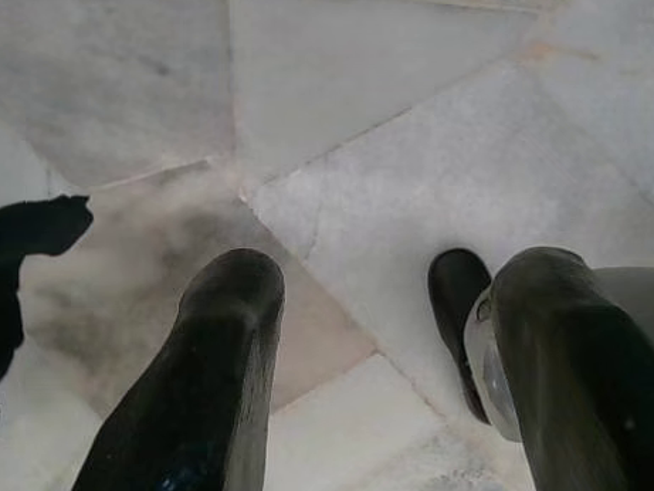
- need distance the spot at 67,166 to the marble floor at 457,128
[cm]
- Somewhere around 41.8cm.
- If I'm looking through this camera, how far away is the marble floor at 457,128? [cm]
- The camera is 58.0cm from the marble floor at 457,128.
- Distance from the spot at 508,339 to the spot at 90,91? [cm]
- The distance is about 62.5cm.
